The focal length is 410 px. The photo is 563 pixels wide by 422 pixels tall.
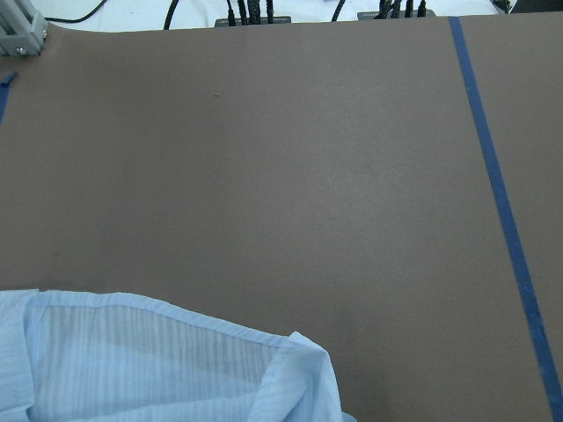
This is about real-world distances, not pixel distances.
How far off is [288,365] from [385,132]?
0.194m

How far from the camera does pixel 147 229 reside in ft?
0.975

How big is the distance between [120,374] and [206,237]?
0.103 m

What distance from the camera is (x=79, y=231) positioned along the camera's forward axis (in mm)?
297

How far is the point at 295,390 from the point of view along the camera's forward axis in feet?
0.778

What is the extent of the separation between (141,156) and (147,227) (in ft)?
0.205

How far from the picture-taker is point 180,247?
29.1cm

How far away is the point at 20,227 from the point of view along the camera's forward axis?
11.77 inches

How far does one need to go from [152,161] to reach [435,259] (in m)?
0.224

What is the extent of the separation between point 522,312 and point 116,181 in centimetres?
30.3

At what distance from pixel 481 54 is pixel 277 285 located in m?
0.273

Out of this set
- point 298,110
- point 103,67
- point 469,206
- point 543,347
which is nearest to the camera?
point 543,347

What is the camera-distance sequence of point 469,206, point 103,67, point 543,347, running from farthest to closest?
point 103,67
point 469,206
point 543,347

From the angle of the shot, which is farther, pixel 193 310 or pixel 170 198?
pixel 170 198

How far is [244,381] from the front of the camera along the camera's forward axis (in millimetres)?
252

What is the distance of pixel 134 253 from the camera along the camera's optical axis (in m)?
0.290

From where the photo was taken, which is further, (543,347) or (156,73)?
(156,73)

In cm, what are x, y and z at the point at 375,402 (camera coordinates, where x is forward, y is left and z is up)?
(24.8, -5.7, -11.8)

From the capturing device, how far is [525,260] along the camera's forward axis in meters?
0.283

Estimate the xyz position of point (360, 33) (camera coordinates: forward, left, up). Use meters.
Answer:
(0.372, -0.071, 0.161)

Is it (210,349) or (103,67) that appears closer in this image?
(210,349)

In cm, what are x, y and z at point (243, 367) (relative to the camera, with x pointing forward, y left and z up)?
(25.5, 2.5, -9.9)

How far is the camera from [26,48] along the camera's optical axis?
0.354 m
